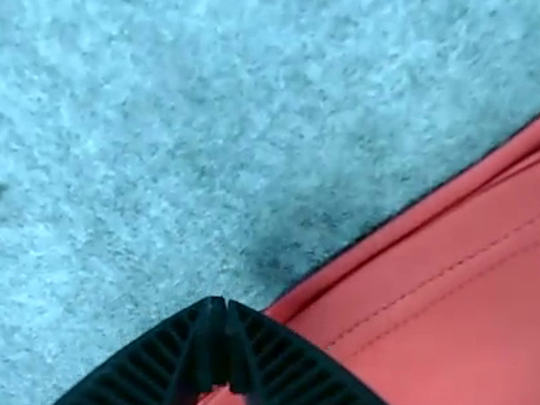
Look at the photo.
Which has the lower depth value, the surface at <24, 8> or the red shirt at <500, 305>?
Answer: surface at <24, 8>
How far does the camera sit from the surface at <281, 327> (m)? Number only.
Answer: 0.113
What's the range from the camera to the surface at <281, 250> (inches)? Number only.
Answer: 5.0
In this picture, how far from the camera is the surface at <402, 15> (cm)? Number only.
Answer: 10.0
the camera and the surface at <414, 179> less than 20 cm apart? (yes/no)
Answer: yes
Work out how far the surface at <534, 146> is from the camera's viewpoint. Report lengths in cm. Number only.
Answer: 10.9
